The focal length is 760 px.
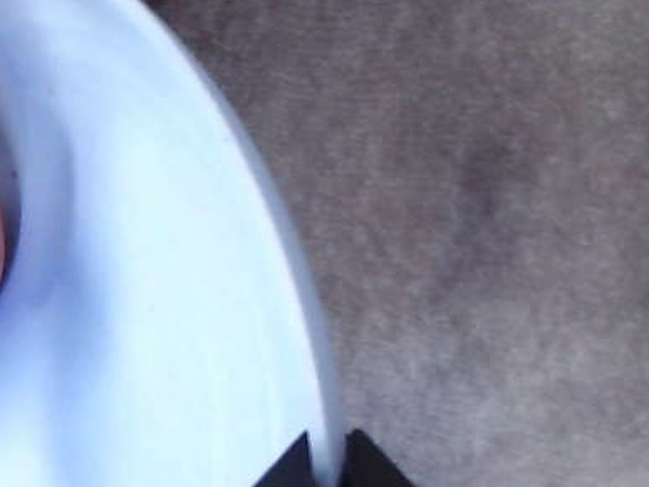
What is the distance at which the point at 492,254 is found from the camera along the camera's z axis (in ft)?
0.70

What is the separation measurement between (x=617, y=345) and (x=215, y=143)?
132 mm

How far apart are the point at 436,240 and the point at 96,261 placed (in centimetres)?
10.2

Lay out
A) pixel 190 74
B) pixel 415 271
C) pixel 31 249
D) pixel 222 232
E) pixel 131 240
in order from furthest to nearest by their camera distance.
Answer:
pixel 415 271
pixel 31 249
pixel 131 240
pixel 222 232
pixel 190 74

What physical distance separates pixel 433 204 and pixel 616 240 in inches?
2.12

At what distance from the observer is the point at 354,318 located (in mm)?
239

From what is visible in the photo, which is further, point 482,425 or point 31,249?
point 482,425

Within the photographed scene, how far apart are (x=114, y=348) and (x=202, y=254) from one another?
38 mm

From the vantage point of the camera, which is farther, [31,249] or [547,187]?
[547,187]

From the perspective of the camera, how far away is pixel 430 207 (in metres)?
0.23

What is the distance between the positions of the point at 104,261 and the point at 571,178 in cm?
12.1

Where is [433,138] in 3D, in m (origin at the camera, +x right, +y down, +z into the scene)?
(0.032, -0.031, 0.227)

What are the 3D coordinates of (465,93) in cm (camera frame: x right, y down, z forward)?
(4.1, -4.3, 22.2)

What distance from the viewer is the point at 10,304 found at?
0.615 ft

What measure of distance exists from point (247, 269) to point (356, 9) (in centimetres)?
14.3

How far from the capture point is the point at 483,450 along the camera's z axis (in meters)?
0.21

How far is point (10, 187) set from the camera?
0.18 metres

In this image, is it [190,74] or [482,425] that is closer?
[190,74]

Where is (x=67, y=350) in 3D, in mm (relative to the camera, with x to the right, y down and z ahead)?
(-59, 24, 174)

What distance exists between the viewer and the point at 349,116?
24.5 cm

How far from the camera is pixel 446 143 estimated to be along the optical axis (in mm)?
224

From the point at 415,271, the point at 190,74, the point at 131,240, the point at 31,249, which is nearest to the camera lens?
the point at 190,74

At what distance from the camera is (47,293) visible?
177mm
